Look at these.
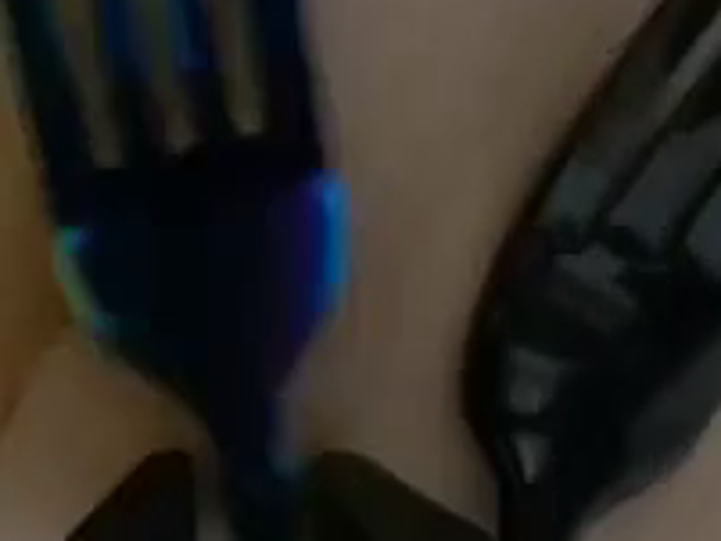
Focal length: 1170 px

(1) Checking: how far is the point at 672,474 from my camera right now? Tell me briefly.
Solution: I'd say 12.0 cm.
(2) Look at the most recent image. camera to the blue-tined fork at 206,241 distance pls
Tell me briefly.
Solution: Roughly 9.0 cm.
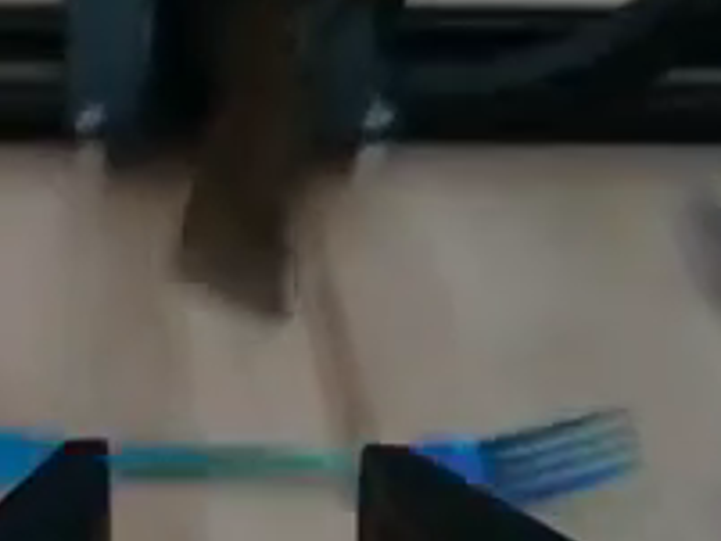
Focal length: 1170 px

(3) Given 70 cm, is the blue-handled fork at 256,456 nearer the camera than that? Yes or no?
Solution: Yes
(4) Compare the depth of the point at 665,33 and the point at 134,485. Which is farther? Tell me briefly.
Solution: It would be the point at 665,33.
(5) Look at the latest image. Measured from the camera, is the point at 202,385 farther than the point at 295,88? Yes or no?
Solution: No
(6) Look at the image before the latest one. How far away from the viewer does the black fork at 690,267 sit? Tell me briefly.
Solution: Around 10.6 cm.
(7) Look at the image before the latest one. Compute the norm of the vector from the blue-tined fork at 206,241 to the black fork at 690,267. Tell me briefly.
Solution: Best guess: 4.3 cm.
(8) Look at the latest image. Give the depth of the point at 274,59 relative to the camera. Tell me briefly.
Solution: 42.4 cm from the camera.
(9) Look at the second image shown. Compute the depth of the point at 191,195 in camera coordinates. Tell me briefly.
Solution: Roughly 43.0 cm from the viewpoint.
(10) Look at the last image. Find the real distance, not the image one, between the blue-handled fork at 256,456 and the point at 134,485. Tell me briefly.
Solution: My estimate is 3.8 cm.
